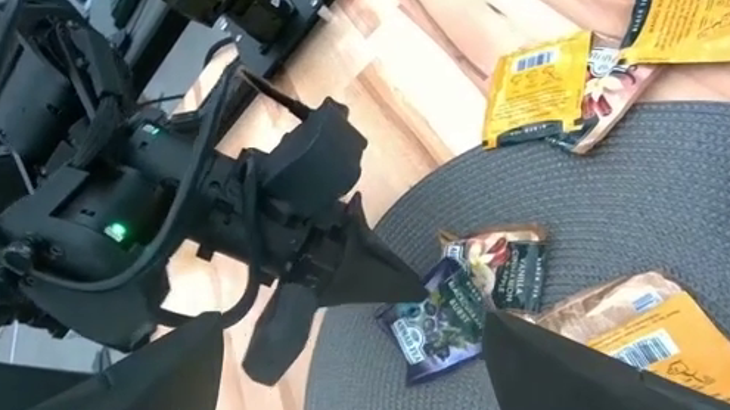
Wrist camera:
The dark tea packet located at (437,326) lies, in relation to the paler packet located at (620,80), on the left side of it in the image.
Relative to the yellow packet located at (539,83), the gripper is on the left.
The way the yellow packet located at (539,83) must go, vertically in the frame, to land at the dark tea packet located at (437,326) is down.
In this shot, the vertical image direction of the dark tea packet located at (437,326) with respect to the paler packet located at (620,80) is down.
